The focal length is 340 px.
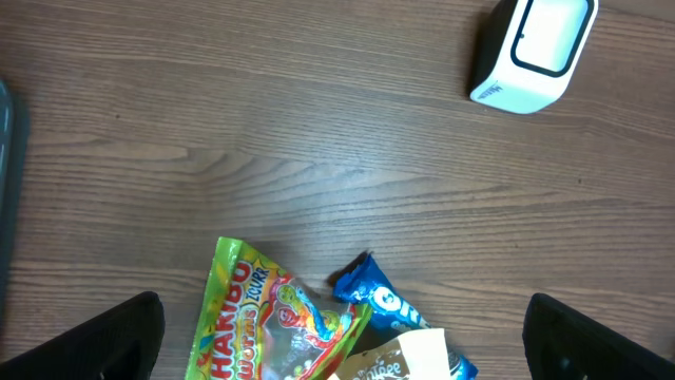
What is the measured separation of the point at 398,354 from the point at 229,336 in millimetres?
163

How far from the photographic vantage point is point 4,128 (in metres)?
0.300

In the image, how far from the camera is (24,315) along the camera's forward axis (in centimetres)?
32.1

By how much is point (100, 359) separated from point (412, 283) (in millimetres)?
355

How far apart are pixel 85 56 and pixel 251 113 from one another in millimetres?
170

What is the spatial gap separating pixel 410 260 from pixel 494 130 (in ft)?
0.624

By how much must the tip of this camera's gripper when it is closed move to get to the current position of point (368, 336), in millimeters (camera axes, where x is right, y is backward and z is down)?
(32, -270, 121)

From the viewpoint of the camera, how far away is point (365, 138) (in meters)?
0.389

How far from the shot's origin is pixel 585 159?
44.3 centimetres

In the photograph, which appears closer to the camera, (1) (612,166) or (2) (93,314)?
(2) (93,314)

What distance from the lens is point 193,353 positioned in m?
0.343

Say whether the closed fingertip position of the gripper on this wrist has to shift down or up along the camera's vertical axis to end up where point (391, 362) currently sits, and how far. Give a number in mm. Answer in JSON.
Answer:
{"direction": "down", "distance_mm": 133}

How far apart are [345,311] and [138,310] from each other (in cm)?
26.0

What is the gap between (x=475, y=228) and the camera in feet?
1.344

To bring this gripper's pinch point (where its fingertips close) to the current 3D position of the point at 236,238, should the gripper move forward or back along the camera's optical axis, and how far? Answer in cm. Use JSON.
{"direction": "forward", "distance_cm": 26.4}

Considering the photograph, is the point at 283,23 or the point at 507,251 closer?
the point at 283,23

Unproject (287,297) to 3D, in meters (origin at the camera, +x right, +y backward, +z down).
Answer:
(-0.048, -0.319, 0.098)

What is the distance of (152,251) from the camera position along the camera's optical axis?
0.343 m

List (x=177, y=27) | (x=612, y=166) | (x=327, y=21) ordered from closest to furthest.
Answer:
(x=177, y=27)
(x=327, y=21)
(x=612, y=166)

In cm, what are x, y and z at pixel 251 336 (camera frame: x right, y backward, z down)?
(-8.1, -31.6, 13.4)

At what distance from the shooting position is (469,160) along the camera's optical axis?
0.412 m

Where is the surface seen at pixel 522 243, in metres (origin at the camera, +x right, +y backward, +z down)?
(0.226, -0.421, 0.064)

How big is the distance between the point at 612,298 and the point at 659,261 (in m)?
0.090

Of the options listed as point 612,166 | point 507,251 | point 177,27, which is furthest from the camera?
point 612,166

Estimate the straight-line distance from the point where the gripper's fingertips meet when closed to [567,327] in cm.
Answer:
5.6

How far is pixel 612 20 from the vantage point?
459 millimetres
